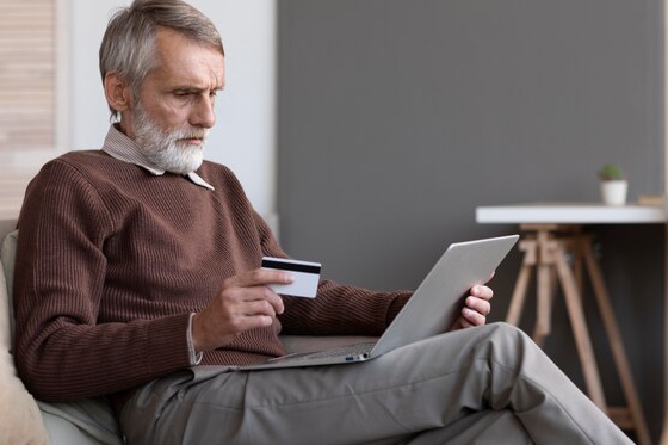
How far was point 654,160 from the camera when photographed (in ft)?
13.9

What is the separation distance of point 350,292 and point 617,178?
5.45ft

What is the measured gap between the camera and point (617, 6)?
4.27 m

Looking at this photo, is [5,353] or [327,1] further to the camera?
[327,1]

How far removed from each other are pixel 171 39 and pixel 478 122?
2.05 m

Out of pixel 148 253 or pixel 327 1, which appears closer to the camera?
pixel 148 253

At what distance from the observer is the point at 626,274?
4.24 metres

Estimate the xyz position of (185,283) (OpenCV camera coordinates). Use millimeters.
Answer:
(-302, 124, 2384)

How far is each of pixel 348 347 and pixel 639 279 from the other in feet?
6.70

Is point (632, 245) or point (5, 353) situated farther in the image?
point (632, 245)

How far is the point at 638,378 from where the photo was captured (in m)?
4.27

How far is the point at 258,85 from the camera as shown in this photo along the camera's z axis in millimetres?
4539

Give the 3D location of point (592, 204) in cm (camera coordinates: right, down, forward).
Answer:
(90, -6, 409)

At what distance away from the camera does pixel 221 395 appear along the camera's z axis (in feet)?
6.90

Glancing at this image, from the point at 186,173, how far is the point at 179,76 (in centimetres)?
22

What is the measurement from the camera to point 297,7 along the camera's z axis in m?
4.51

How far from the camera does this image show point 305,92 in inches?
177

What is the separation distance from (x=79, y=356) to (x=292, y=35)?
2.62 meters

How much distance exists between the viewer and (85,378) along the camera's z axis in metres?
2.12

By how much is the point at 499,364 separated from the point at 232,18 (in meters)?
2.84

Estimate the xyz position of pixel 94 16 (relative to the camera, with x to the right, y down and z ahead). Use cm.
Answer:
(-93, -81, 458)
